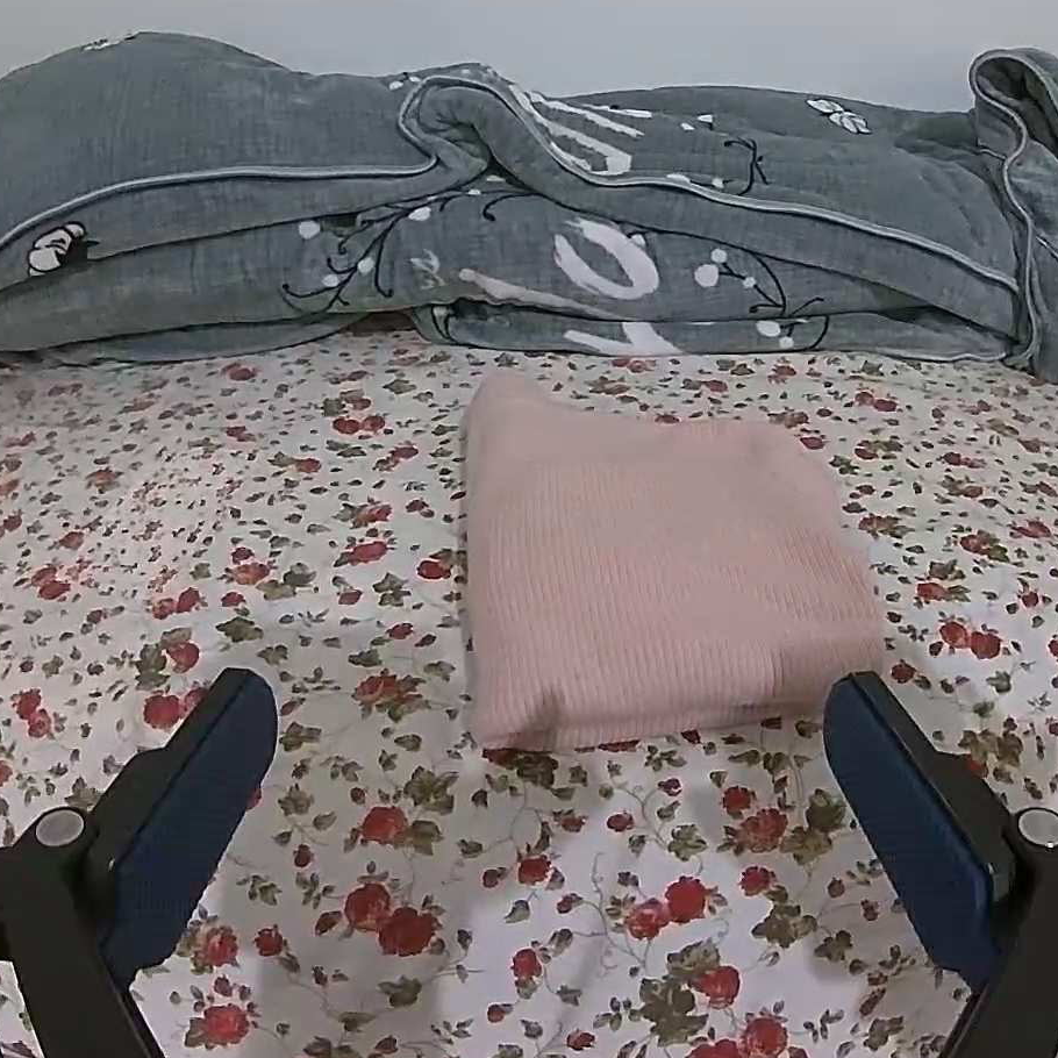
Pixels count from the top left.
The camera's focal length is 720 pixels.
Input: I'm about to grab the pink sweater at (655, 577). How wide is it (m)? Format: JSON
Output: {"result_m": 0.197}
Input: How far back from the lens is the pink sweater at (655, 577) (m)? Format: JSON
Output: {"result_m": 0.330}
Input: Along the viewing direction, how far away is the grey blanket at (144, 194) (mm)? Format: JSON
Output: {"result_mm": 517}
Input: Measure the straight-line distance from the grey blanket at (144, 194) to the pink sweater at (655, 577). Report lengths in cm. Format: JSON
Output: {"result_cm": 53.2}
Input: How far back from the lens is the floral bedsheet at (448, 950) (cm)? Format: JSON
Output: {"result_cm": 23.9}
